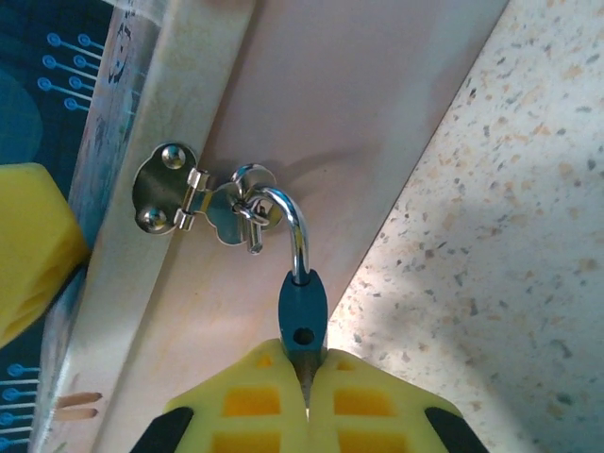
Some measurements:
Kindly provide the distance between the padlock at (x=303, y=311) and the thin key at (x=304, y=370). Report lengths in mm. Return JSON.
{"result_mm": 13}
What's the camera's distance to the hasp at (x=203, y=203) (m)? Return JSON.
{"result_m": 0.089}
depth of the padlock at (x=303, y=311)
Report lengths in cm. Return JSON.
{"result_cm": 8.6}
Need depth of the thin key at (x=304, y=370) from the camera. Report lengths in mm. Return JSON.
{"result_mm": 79}
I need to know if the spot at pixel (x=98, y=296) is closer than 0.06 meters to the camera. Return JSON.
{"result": false}
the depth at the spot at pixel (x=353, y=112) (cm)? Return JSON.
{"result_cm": 10.2}
